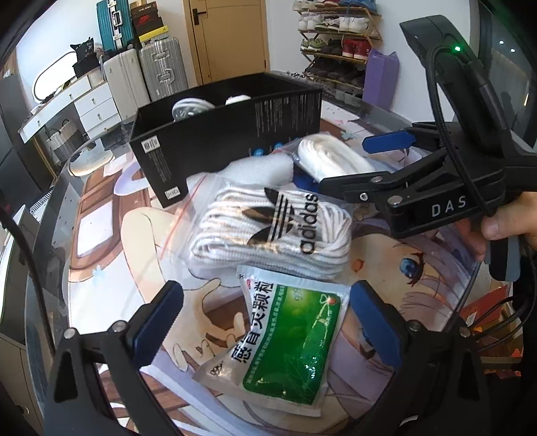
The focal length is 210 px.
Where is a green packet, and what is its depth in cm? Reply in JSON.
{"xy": [277, 367], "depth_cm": 8.4}
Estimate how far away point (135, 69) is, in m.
1.027
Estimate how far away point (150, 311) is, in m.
0.073
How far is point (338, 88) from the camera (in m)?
1.382
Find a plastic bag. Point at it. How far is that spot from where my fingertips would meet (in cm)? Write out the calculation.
Where the fingertips would meet: pixel (267, 276), depth ≈ 13.1 cm
Plastic bag: pixel (293, 232), depth ≈ 11.3 cm
Ahead = object depth − fingertip depth = 11.3 − 13.1 = -1.8 cm
Right of the fingertips ≈ 1.5 cm
Down from the fingertips ≈ -3.0 cm
Distance = √(ahead² + right² + down²) = √((-1.8)² + 1.5² + (-3.0)²) = 3.8 cm
